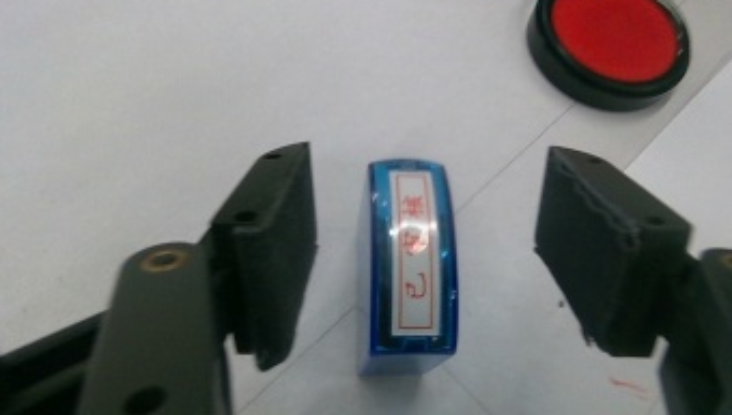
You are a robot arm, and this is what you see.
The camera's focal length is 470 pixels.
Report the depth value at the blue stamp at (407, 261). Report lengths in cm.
10.5 centimetres
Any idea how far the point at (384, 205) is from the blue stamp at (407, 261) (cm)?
1.4 centimetres
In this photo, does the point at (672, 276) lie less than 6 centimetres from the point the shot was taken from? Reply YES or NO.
NO
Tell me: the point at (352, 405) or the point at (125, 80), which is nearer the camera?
the point at (352, 405)
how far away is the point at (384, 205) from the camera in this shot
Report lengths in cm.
10.9 centimetres
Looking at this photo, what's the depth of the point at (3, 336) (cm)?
14.3 centimetres
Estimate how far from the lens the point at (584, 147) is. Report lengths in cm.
18.3 centimetres
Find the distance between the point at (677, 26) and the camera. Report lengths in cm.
19.6 centimetres
